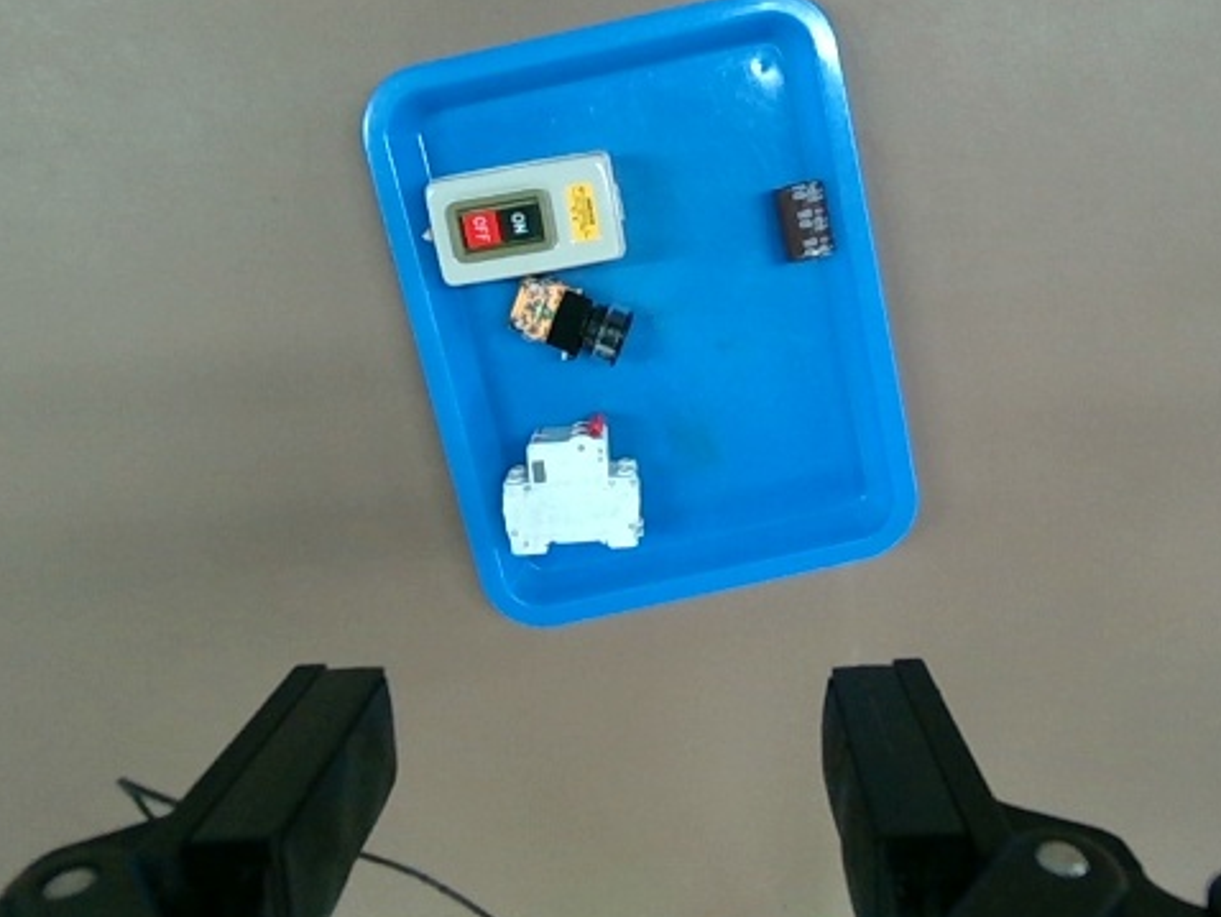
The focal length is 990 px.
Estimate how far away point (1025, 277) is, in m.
0.59
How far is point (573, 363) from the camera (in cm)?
59.2
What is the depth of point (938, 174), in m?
0.58
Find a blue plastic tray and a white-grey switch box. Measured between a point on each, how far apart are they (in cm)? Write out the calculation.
Blue plastic tray: pixel (854, 461), depth ≈ 60.8 cm
White-grey switch box: pixel (519, 218), depth ≈ 52.3 cm
Offset across the image ≈ 23.7 cm
Depth offset = 60.8 - 52.3 = 8.5 cm
Straight-line distance = sqrt(offset across the image^2 + depth offset^2) = sqrt(23.7^2 + 8.5^2) = 25.2 cm
